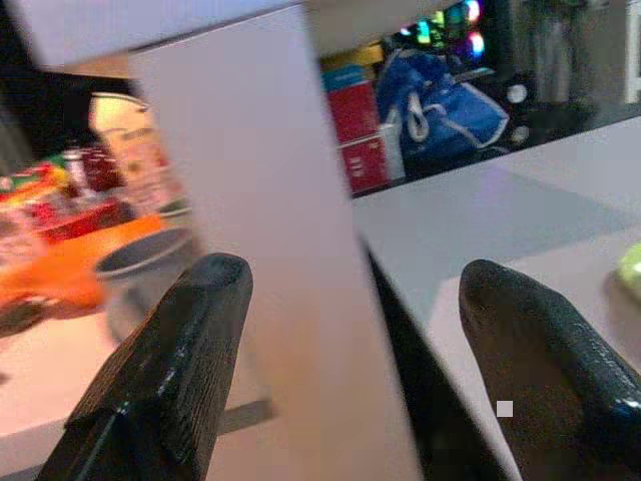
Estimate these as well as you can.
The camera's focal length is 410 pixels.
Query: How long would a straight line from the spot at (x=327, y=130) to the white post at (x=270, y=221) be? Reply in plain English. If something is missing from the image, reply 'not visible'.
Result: Going straight from the spot at (x=327, y=130) to the white post at (x=270, y=221) covers 6.3 centimeters.
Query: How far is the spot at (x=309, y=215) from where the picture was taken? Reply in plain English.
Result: The range from the camera to the spot at (x=309, y=215) is 24.8 centimeters.
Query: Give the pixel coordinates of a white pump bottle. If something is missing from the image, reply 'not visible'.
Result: not visible
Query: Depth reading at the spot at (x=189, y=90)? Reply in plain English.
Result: By my estimate, the spot at (x=189, y=90) is 20.6 centimeters from the camera.
